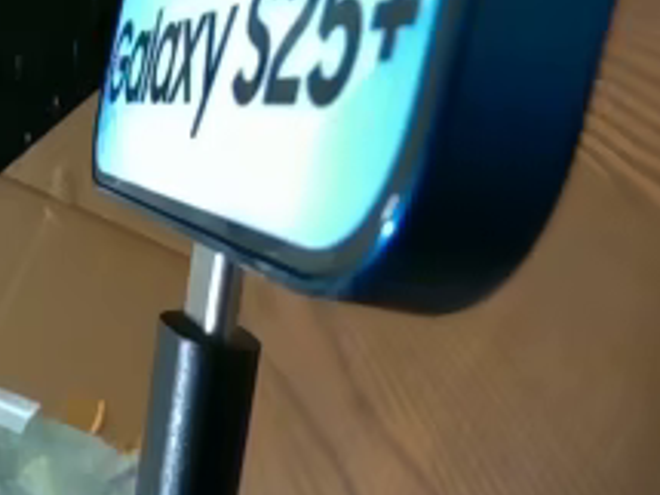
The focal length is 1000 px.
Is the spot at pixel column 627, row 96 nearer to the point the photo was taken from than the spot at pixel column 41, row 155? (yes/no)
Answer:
yes
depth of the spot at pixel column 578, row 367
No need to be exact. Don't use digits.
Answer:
fifty-one centimetres
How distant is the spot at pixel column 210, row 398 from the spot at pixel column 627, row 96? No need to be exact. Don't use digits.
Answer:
fifty-two centimetres
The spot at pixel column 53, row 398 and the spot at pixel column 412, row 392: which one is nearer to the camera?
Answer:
the spot at pixel column 412, row 392
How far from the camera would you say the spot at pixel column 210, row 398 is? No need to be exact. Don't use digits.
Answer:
eight centimetres
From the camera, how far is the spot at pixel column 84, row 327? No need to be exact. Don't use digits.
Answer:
ninety-three centimetres
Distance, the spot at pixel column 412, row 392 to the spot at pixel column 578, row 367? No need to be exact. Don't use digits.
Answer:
thirteen centimetres
